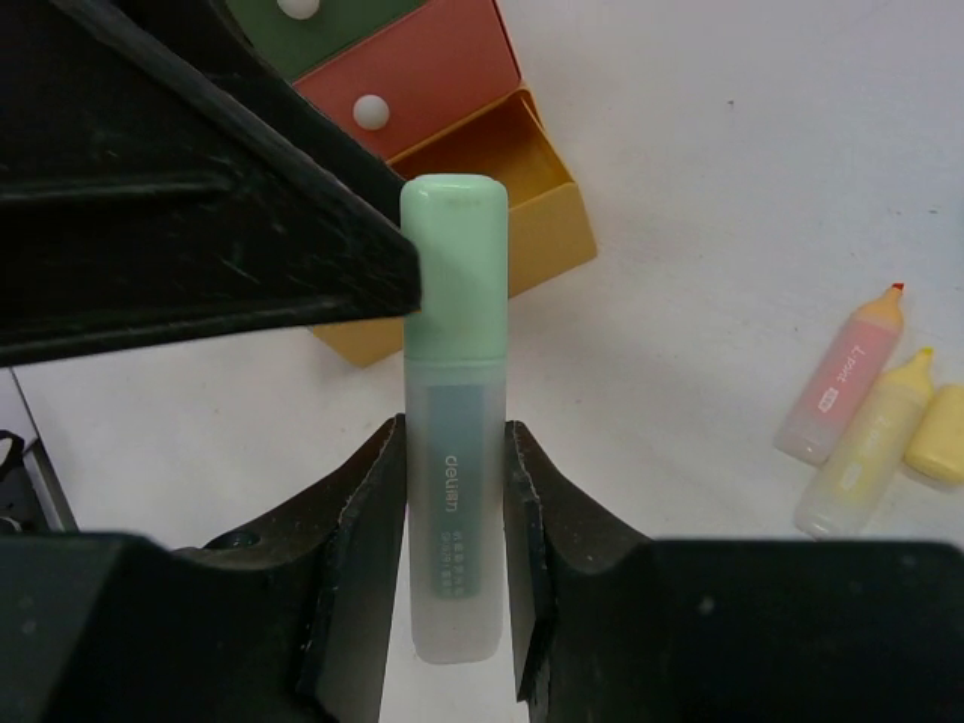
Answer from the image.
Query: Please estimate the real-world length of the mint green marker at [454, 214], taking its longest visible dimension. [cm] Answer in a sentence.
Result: The maximum extent of the mint green marker at [454, 214] is roughly 11.5 cm.
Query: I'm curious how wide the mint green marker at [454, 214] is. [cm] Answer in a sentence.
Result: The width of the mint green marker at [454, 214] is 2.2 cm.
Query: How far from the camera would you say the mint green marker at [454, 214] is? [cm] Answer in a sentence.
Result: From where the picture was taken, the mint green marker at [454, 214] is about 12.2 cm away.
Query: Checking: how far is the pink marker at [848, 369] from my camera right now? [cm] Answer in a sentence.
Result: The pink marker at [848, 369] has a depth from the camera of 27.3 cm.
